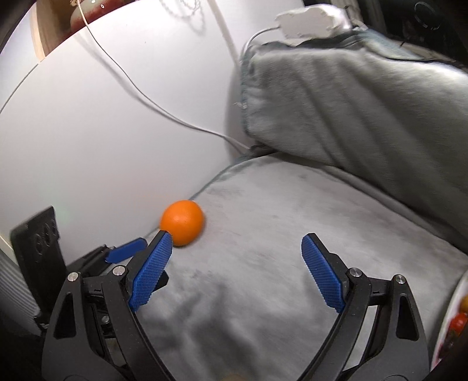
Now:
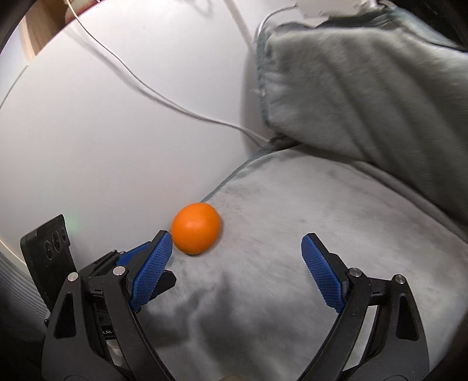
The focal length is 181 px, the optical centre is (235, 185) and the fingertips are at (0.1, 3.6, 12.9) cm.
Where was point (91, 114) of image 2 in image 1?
[93, 116]
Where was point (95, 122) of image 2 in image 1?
[97, 124]
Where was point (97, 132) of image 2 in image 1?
[98, 134]
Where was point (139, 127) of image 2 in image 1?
[135, 132]
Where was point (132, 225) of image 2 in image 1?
[123, 220]
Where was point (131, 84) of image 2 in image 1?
[131, 93]
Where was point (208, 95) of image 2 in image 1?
[197, 106]
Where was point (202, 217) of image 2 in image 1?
[188, 212]
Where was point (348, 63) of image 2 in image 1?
[317, 81]
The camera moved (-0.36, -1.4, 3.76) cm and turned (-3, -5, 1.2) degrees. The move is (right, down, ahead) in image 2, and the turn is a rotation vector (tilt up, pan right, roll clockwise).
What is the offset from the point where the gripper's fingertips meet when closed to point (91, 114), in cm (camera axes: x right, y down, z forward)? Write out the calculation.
In image 1: (93, 116)
Lens distortion: noticeable, but triangulation still works here
With the camera's turn undone = (93, 116) rotated by (3, 5, -1.2) degrees = (113, 112)
Shift in x = 113 - 91 = 22 px
Pixels from centre = 113 - 235 = -122 px
Depth = (focal length × move right - pixels from centre × move ahead) / shift = (181 × (-0.36) - (-122) × 3.76) / 22 = (-65.16 - (-458.72)) / 22 = 393.56 / 22 = 17.9 cm
Right of the camera ≈ -20.4 cm
Down from the camera ≈ -10.0 cm
From the fingertips = (right, down, depth) - fingertips = (-20.4, -10.0, 17.9) - (0.1, 3.6, 12.9) = (-20.5, -13.6, 5.0) cm
Between the fingers? no
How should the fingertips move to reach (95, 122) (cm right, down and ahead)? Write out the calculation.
In image 1: (97, 124)
Lens distortion: noticeable, but triangulation still works here
With the camera's turn undone = (97, 124) rotated by (3, 5, -1.2) degrees = (117, 120)
Shift in x = 117 - 95 = 22 px
Pixels from centre = 117 - 235 = -118 px
Depth = (focal length × move right - pixels from centre × move ahead) / shift = (181 × (-0.36) - (-118) × 3.76) / 22 = (-65.16 - (-443.68)) / 22 = 378.52 / 22 = 17.2 cm
Right of the camera ≈ -18.2 cm
Down from the camera ≈ -8.2 cm
From the fingertips = (right, down, depth) - fingertips = (-18.2, -8.2, 17.2) - (0.1, 3.6, 12.9) = (-18.3, -11.8, 4.3) cm
Between the fingers? no
